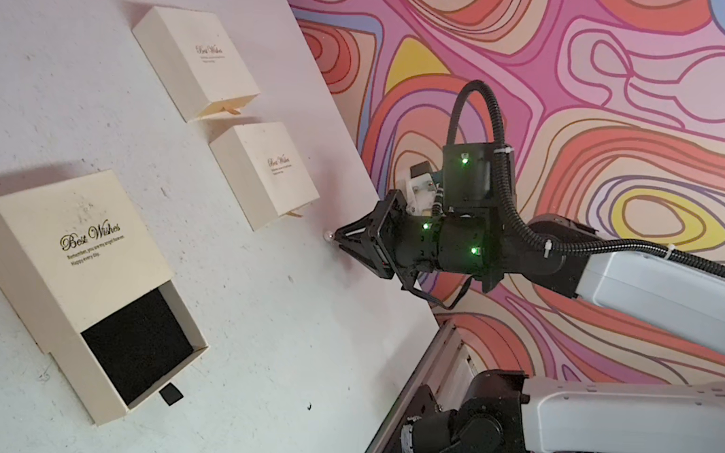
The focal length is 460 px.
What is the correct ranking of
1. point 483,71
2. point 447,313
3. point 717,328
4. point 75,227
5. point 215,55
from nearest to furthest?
point 75,227 < point 717,328 < point 215,55 < point 483,71 < point 447,313

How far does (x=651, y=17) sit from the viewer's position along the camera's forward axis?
0.619 meters

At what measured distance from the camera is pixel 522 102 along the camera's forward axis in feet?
2.299

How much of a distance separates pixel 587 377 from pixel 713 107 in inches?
16.12

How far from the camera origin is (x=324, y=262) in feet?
1.774

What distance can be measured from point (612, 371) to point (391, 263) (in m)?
0.452

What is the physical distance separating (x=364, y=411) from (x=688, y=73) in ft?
1.920

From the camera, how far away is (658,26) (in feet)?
2.024

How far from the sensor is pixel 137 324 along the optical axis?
0.949 ft

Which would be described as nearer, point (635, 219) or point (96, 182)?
point (96, 182)

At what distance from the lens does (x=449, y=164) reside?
0.466 meters

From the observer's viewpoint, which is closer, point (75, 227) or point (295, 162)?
point (75, 227)

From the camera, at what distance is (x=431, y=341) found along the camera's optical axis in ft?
2.290

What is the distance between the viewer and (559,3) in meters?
0.661

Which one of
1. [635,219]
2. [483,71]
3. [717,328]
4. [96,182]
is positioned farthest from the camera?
[483,71]

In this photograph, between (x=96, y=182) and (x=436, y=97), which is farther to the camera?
(x=436, y=97)

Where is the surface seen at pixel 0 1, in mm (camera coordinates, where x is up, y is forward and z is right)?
(147, 329, -255)

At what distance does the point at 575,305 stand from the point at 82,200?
68.4 centimetres

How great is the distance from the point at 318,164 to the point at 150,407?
0.388 metres

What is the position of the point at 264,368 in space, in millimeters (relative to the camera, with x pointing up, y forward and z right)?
(-116, 394, -85)

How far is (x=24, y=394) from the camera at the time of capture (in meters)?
0.244

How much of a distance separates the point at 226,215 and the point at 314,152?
0.723 ft

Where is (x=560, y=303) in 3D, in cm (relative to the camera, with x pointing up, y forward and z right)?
(-11.7, 72.7, 31.8)
